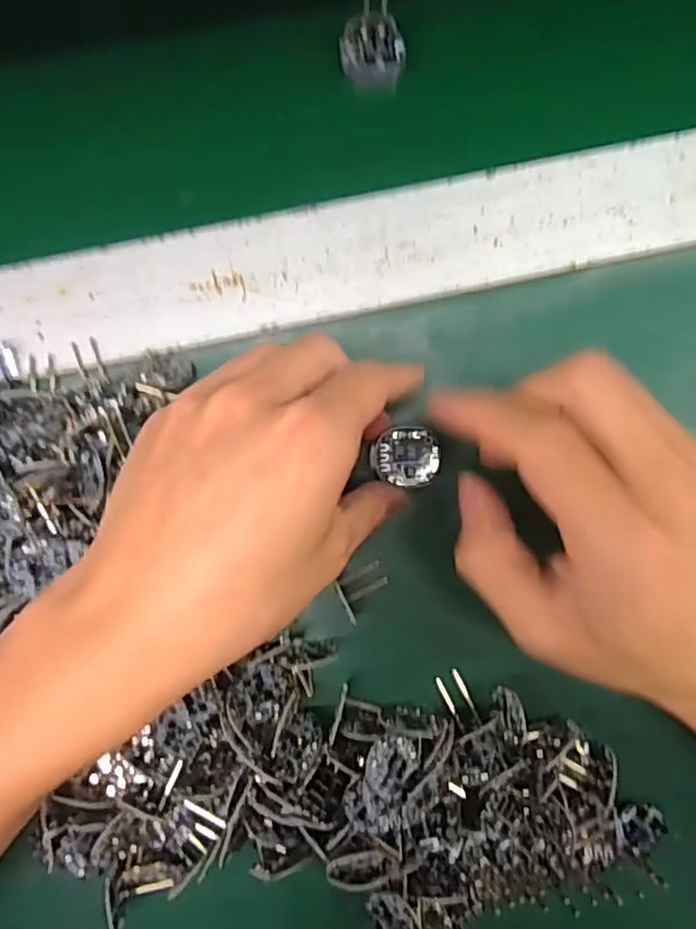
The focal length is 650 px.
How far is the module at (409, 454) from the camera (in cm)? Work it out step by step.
Edges: (368, 457), (441, 457)
Physical size ≈ 3.0 cm
Size in the image = 441 - 368 = 73 px
Distance = focal length × physical size / size in the image = 650 × 3.0 / 73 = 26.7 cm
